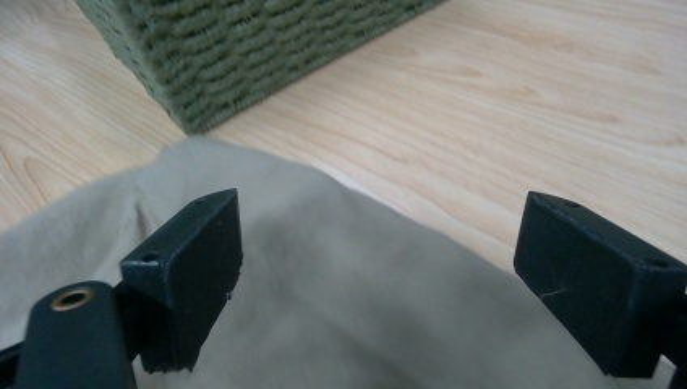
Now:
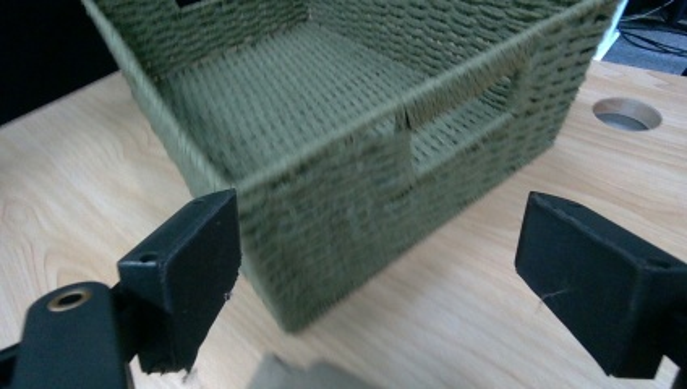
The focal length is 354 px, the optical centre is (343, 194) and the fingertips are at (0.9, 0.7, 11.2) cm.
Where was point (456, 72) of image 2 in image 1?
out of view
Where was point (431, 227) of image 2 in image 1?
[329, 56]
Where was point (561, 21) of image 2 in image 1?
out of view
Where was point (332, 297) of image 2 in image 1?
[230, 103]
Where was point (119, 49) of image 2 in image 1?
out of view
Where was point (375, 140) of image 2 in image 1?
out of view
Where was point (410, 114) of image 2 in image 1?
out of view
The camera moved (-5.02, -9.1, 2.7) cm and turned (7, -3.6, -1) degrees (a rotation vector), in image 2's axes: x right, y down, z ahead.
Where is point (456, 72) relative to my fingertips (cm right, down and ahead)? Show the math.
Match in image 1: out of view, so can't triangulate
Depth by eye ≈ 16.2 cm
Right of the camera = (x − centre x) × depth / focal length = (456 − 343) × 16.2 / 354 = 5.2 cm
Down from the camera = (y − centre y) × depth / focal length = (72 − 194) × 16.2 / 354 = -5.6 cm
Offset = (right, down, depth) − fingertips = (5.2, -5.6, 16.2) − (0.9, 0.7, 11.2) = (4.3, -6.3, 5.0) cm
Would closing now pinch that exact spot? no
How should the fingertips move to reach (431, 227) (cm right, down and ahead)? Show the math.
Match in image 1: (329, 56)
Lens distortion: small
Corrected for the turn = (329, 56) rotated by (-7, 3.6, 1) degrees = (353, 104)
Shift in y = 104 − 227 = -123 px
Pixels from centre = 104 − 194 = -90 px
Depth = (focal length × move down − pixels from centre × move ahead) / shift = (354 × (-9.1) − (-90) × 2.7) / (-123) = (-3221.4 − (-243)) / (-123) = -2978.4 / (-123) = 24.2 cm
Right of the camera = (x − centre x) × depth / focal length = (431 − 343) × 24.2 / 354 = 6.0 cm
Down from the camera = (y − centre y) × depth / focal length = (227 − 194) × 24.2 / 354 = 2.3 cm
Offset = (right, down, depth) − fingertips = (6.0, 2.3, 24.2) − (0.9, 0.7, 11.2) = (5.1, 1.6, 13.0) cm
Would closing now pinch that exact spot? no
